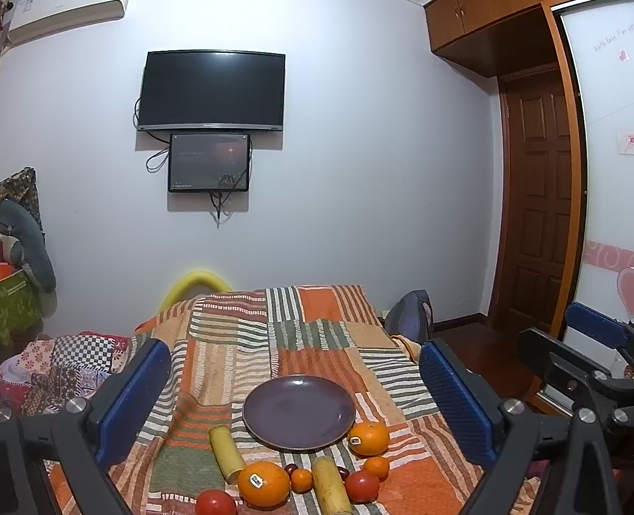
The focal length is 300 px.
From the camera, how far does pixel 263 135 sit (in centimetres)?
146.1

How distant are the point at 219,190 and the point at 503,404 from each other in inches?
56.80

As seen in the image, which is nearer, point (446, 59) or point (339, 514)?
point (339, 514)

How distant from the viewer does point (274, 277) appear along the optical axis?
1.629 m

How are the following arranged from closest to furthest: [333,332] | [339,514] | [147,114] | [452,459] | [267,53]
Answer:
[339,514] → [452,459] → [333,332] → [147,114] → [267,53]

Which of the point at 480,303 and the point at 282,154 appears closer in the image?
the point at 282,154

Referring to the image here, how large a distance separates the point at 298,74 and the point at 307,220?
2.709 feet

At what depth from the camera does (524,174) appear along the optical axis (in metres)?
1.790

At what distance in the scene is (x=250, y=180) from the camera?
1485mm

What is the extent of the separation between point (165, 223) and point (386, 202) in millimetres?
1253

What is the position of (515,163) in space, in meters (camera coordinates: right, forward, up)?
(1.522, 1.857, 0.702)

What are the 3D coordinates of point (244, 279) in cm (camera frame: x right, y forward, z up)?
(-38.3, 157.6, -11.8)

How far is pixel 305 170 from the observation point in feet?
5.159

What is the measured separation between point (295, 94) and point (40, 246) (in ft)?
5.225

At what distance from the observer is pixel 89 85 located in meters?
1.071

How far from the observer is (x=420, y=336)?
1.629 m

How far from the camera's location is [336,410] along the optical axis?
488 millimetres

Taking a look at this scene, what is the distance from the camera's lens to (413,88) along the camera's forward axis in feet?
5.574

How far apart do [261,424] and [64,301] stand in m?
1.524

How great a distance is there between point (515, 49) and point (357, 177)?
1.472 metres

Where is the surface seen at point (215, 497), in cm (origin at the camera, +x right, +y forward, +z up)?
(-11.2, 25.4, -28.1)

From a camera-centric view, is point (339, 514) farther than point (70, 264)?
No

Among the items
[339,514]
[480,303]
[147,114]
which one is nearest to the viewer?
[339,514]
